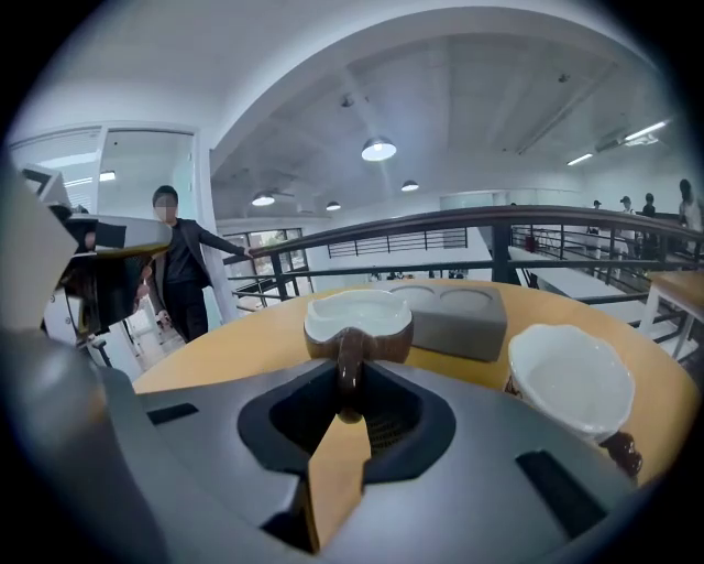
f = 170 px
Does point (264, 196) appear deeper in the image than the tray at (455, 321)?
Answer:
Yes.
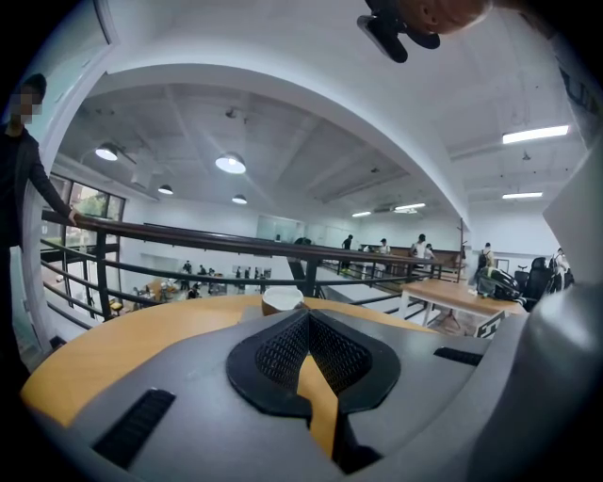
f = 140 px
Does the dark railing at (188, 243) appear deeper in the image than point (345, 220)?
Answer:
No.
